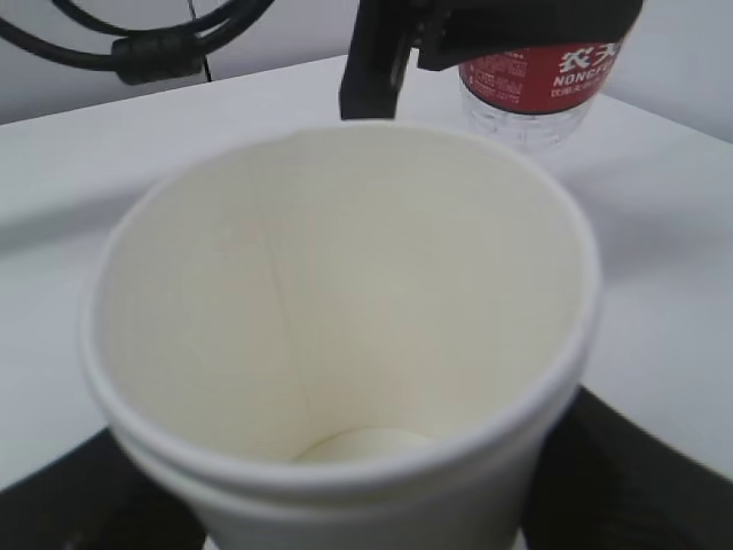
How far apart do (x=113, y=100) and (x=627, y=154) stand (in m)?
0.592

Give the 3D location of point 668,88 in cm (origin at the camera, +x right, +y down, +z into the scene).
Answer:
(24.5, -13.5, 46.4)

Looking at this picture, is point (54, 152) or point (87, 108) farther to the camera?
point (87, 108)

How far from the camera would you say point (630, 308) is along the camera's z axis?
0.917 feet

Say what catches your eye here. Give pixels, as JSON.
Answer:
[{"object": "cup", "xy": [345, 332]}]

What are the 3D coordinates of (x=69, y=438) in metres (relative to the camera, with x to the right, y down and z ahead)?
(-0.133, 0.081, 0.251)

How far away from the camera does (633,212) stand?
0.351 metres

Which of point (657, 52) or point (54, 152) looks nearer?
point (657, 52)

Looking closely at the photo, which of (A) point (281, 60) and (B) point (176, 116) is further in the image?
(A) point (281, 60)

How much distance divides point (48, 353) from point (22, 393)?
2.8cm

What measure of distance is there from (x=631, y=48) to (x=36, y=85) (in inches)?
25.10

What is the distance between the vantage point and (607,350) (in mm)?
259

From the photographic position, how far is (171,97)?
0.674 meters

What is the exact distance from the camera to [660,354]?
9.95 inches

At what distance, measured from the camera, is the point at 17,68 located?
641 mm

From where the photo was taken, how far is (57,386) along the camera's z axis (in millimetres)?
279

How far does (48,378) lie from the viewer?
284 millimetres

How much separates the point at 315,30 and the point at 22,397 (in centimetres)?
61.2
